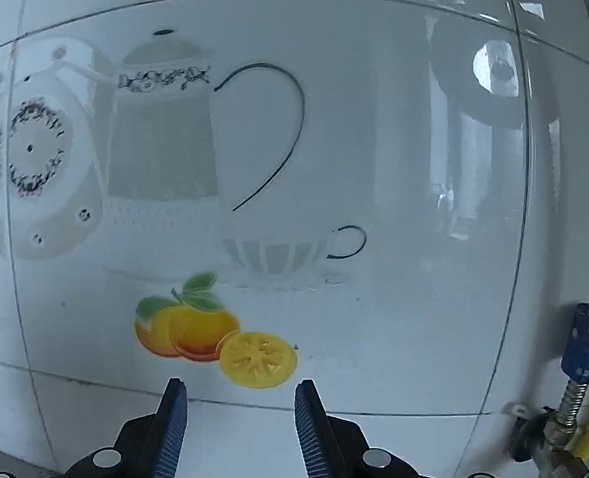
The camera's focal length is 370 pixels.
Compute the depth of pixel <260, 214> in camera coordinates. (in inches) Use a full sentence.

Pixel <260, 214> lies at roughly 7.7 inches from the camera.

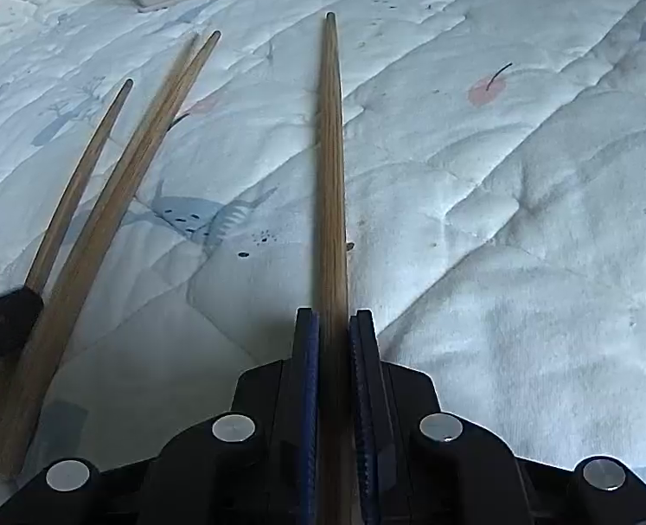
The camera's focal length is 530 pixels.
Compute the depth of pixel <412, 129> in camera coordinates. (in inches) Use a full sentence.

Pixel <412, 129> lies at roughly 6.8 inches from the camera.

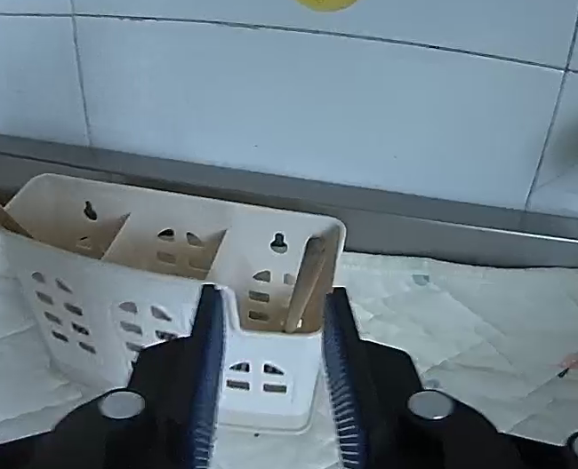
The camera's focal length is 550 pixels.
Compute the depth of the wooden spoon at pixel <309, 282> in camera coordinates. (in inches) Use a full sentence.

The wooden spoon at pixel <309, 282> lies at roughly 12.2 inches from the camera.

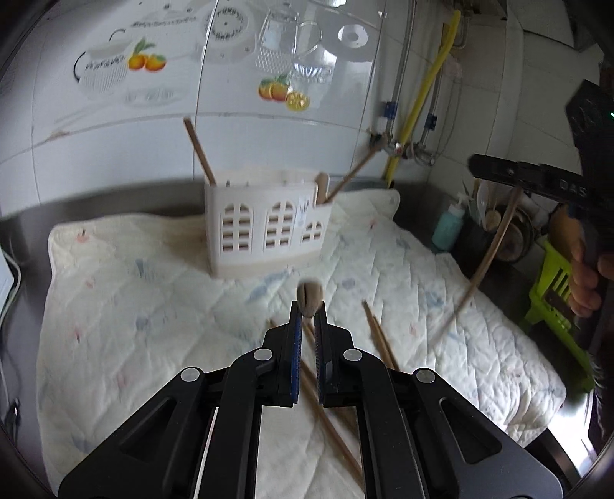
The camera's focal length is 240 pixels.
Compute the depth of the quilted cloth at pixel <154, 306> in camera coordinates. (in inches) Use a full sentence.

The quilted cloth at pixel <154, 306> lies at roughly 10.0 inches from the camera.

